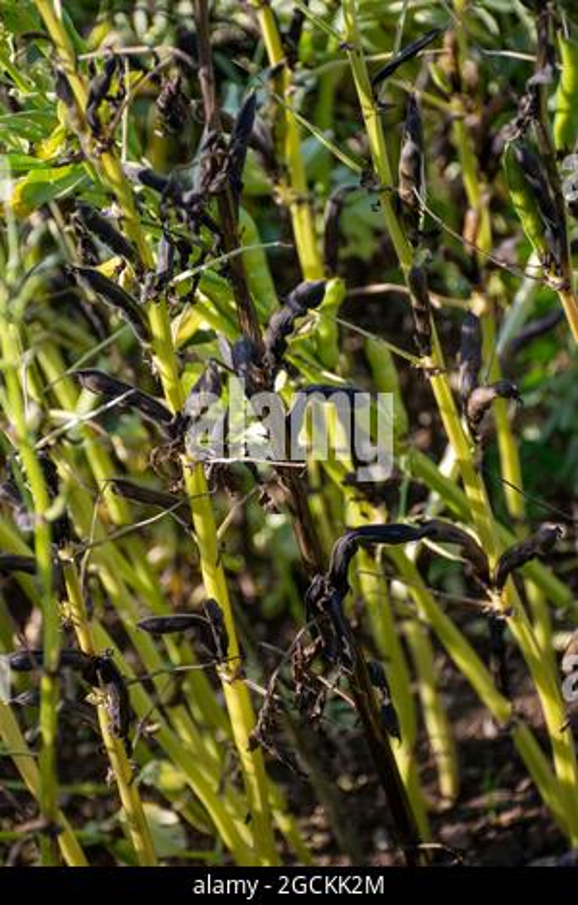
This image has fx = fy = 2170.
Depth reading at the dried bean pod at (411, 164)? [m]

1.38 metres

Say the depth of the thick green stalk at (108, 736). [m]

1.44 metres

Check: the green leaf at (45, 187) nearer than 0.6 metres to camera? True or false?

False

